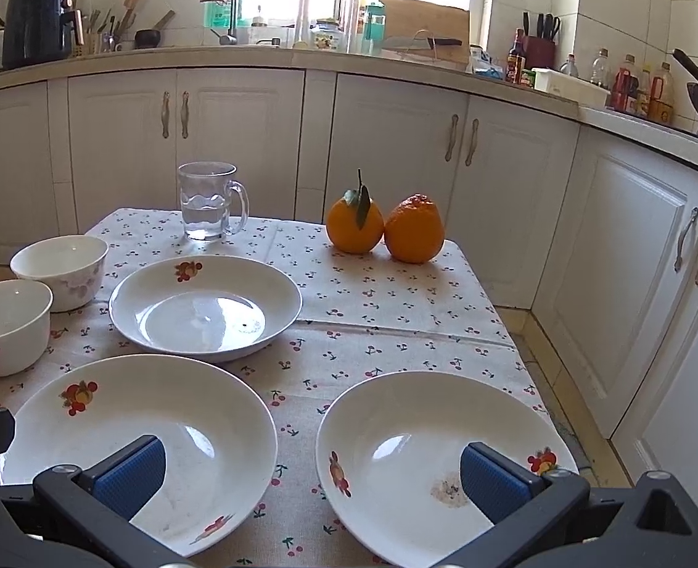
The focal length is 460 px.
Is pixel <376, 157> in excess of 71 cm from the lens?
Yes.
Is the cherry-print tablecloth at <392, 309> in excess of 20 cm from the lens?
Yes.
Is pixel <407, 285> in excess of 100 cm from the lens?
No.
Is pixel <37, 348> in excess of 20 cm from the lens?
Yes.
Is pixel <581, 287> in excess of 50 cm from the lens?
Yes.
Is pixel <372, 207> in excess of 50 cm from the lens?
Yes.
